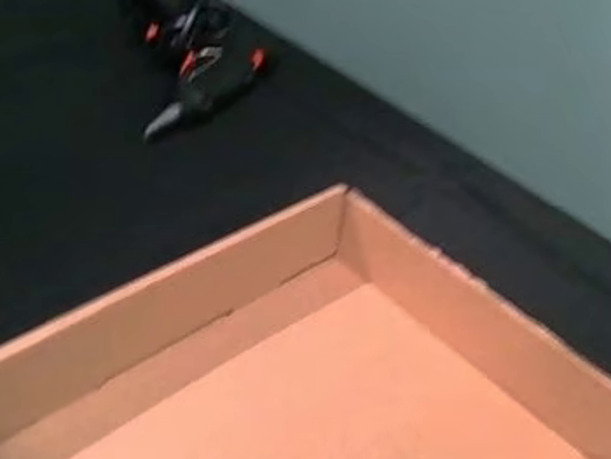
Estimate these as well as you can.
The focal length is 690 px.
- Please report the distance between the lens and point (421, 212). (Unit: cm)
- ~37.9 cm
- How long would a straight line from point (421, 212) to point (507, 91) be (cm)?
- ~39.5 cm
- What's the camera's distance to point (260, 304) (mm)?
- ~313 mm
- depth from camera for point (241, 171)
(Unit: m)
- ~0.391 m
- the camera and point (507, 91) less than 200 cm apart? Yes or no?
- yes
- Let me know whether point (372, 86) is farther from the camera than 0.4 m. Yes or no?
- yes
